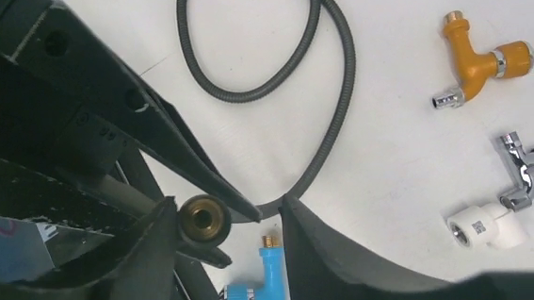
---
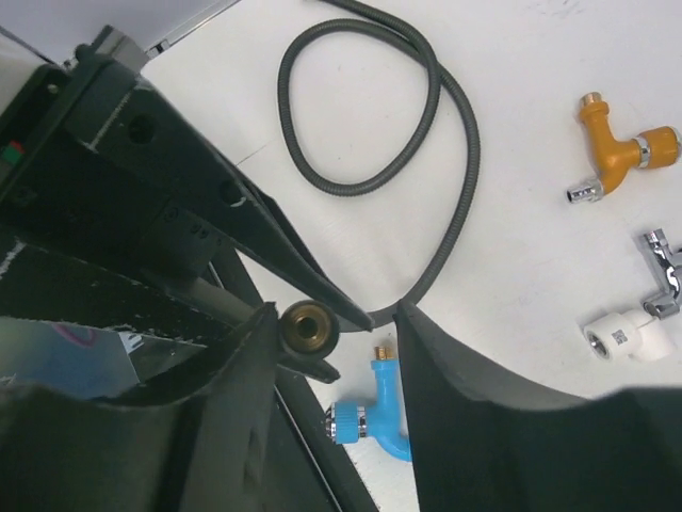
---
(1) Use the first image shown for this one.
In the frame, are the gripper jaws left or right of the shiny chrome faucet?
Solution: Left.
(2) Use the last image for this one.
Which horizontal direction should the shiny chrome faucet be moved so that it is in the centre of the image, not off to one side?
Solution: Left.
